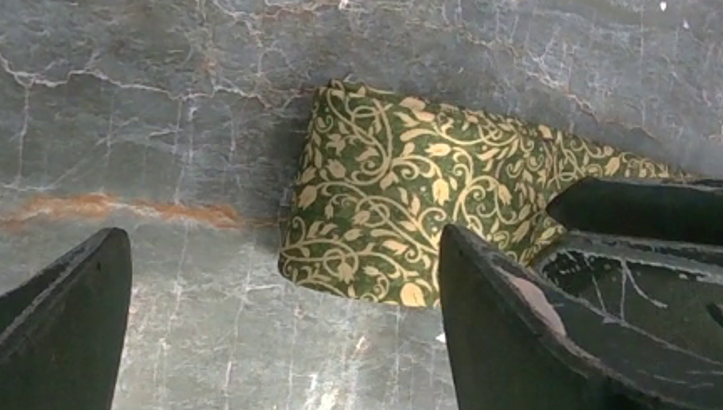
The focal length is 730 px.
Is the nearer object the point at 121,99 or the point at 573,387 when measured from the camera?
the point at 573,387

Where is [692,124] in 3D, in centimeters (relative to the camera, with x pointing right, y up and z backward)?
(11.7, 2.9, -26.8)

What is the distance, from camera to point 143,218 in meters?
0.17

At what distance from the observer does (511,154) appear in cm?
17.5

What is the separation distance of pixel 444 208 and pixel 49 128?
92mm

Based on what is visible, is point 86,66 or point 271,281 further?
point 271,281

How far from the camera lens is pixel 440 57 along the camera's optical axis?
20.7cm

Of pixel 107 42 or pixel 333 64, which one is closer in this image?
pixel 107 42

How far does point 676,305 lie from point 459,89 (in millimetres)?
86

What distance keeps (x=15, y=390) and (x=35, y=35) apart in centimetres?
9.5

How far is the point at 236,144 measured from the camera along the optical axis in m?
0.18

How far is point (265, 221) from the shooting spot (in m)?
0.19

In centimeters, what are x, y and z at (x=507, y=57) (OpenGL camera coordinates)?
(4.3, 4.4, -22.0)

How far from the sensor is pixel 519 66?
0.22 meters

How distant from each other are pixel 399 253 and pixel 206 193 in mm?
51

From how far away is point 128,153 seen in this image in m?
0.17

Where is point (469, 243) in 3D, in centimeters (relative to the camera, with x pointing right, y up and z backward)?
(1.9, -0.7, -13.6)

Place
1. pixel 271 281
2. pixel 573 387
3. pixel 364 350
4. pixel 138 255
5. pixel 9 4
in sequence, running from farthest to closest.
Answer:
pixel 364 350, pixel 271 281, pixel 138 255, pixel 9 4, pixel 573 387

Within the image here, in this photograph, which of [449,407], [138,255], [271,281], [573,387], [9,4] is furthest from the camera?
[449,407]

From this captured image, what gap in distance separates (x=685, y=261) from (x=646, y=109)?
11.2 cm

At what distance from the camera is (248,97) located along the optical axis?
0.18 m

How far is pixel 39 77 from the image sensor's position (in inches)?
6.07
